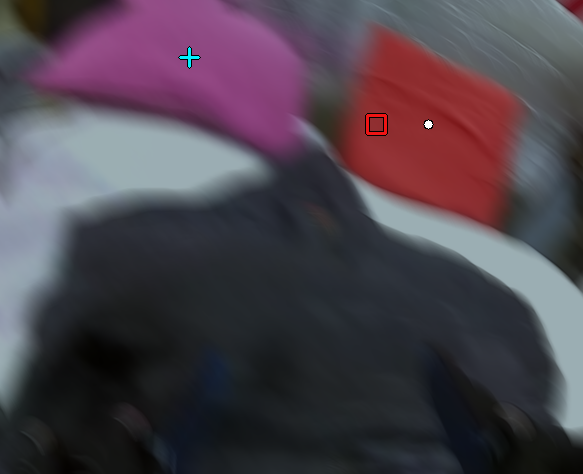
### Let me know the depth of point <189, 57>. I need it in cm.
38.1 centimetres

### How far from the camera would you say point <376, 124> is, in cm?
63.8 centimetres

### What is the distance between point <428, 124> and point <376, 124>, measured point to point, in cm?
11.5 centimetres

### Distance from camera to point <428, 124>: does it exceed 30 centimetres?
yes

